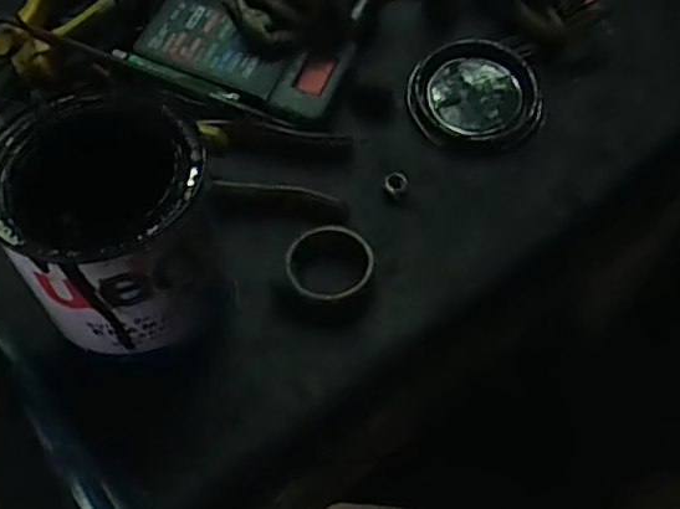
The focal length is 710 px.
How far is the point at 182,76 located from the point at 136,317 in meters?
0.170

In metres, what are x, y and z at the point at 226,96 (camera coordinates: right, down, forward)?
(-0.063, -0.088, 0.390)

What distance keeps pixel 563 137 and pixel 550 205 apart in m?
0.049

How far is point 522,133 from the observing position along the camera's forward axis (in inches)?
16.05

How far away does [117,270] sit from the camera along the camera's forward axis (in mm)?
247

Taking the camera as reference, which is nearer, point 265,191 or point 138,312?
point 138,312

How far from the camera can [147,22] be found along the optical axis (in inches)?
16.30

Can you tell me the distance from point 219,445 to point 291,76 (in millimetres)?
206

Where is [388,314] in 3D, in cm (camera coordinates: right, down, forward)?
(2.3, 2.9, 34.6)

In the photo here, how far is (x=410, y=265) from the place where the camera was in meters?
0.359

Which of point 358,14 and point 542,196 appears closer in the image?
point 542,196

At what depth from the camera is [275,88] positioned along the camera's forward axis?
39.5cm

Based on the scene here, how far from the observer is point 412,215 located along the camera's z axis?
0.381 meters

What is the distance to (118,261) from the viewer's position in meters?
0.246

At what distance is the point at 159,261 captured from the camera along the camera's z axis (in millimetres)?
258

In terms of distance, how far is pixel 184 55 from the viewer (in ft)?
1.320

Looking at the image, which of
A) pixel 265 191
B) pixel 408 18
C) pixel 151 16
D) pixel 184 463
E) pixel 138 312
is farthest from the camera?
pixel 408 18

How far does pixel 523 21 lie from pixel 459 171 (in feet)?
0.410

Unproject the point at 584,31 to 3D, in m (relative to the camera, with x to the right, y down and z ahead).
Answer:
(0.155, -0.142, 0.456)

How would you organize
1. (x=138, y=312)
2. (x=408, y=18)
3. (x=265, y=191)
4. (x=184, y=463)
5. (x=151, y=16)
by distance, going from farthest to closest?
1. (x=408, y=18)
2. (x=151, y=16)
3. (x=265, y=191)
4. (x=184, y=463)
5. (x=138, y=312)

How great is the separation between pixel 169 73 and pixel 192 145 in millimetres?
145

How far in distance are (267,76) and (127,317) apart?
0.591 feet

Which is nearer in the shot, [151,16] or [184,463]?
[184,463]
